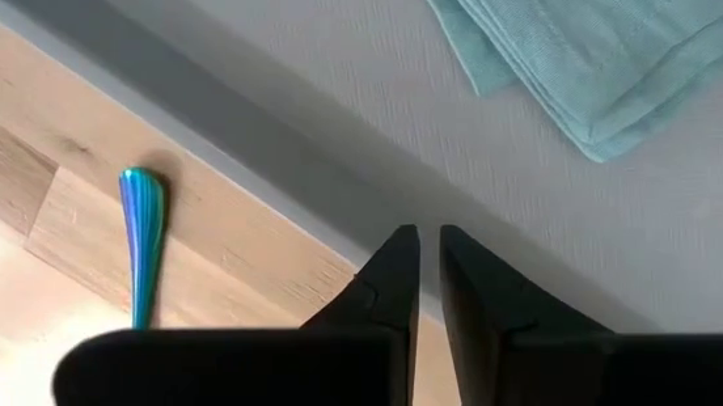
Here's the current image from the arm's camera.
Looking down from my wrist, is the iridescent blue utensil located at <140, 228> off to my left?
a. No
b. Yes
b

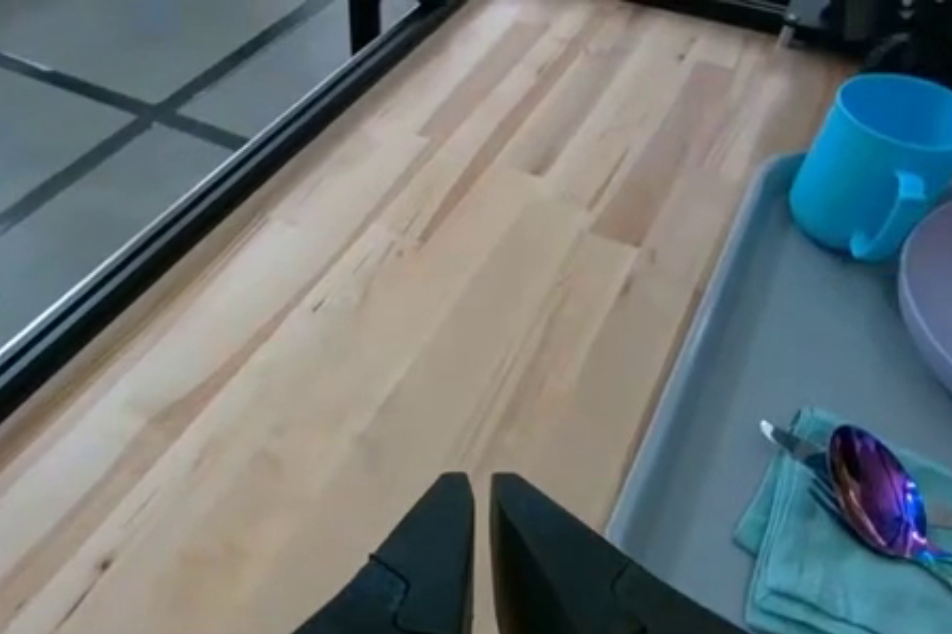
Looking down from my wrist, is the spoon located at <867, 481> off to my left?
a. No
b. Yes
a

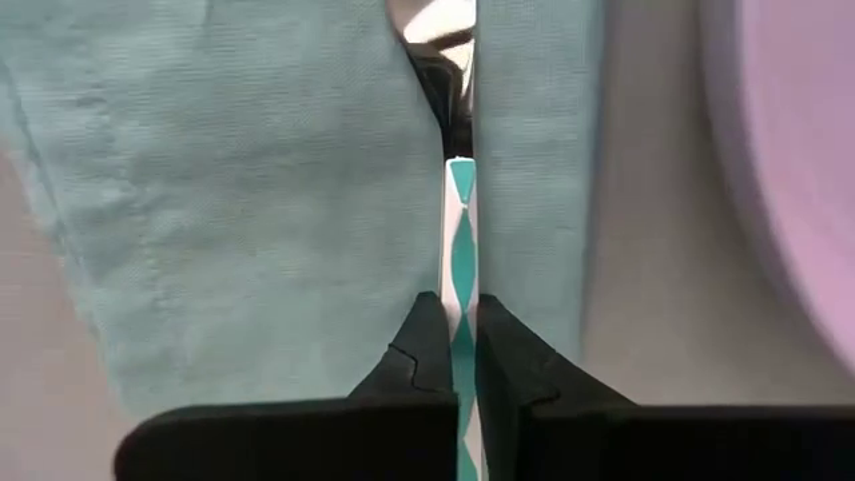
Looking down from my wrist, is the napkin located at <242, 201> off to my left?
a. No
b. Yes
b

